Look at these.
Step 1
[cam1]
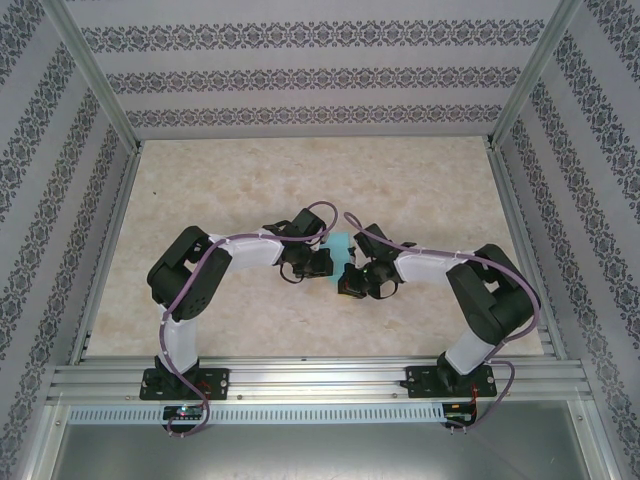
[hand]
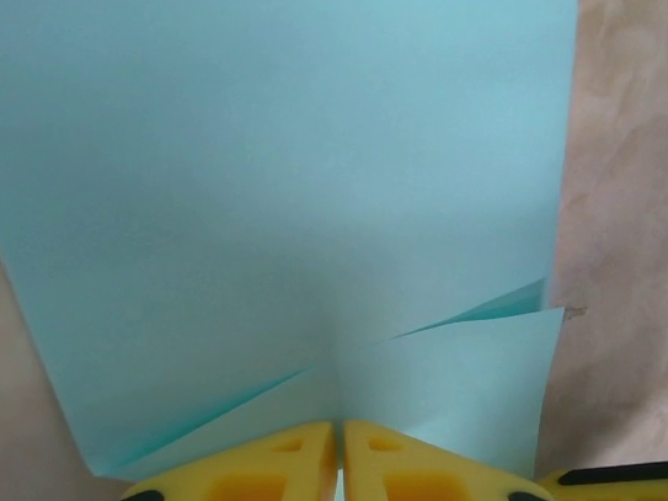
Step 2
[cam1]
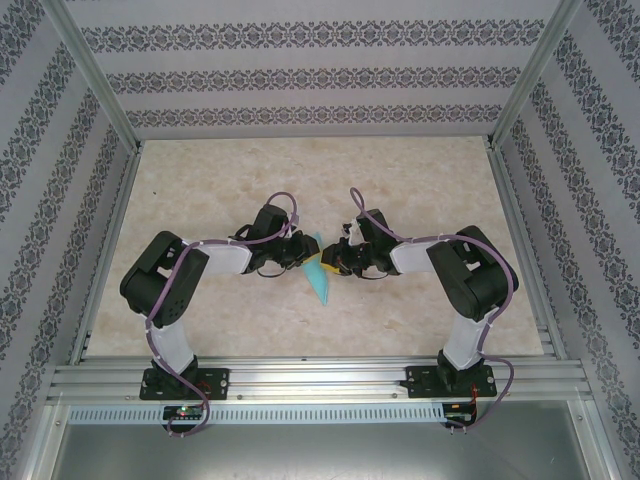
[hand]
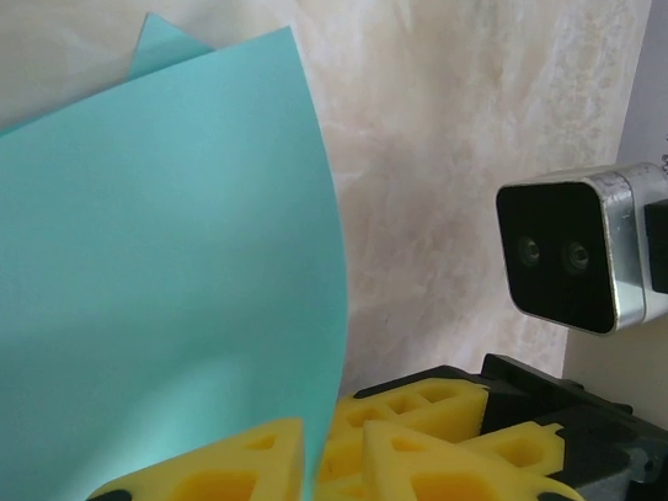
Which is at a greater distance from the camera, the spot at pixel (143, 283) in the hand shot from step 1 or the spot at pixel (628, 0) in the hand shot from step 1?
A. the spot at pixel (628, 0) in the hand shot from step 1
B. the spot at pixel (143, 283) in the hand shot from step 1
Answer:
A. the spot at pixel (628, 0) in the hand shot from step 1
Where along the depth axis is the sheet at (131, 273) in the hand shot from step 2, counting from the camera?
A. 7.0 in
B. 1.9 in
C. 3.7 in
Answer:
C. 3.7 in
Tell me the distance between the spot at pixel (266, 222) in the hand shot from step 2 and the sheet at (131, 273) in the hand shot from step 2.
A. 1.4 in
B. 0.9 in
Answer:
A. 1.4 in
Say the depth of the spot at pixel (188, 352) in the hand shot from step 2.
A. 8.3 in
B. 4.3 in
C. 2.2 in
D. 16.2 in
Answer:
B. 4.3 in
